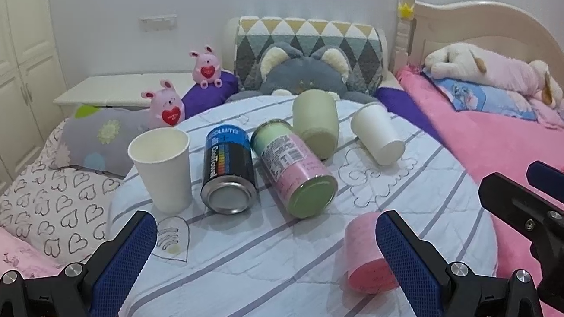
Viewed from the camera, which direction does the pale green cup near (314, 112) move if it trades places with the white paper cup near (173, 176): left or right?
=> Left.
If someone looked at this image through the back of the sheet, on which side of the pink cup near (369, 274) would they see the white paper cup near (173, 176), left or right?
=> Right.
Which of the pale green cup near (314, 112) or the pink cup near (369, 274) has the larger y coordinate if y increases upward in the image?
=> The pale green cup.
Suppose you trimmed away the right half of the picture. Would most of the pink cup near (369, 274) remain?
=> No.
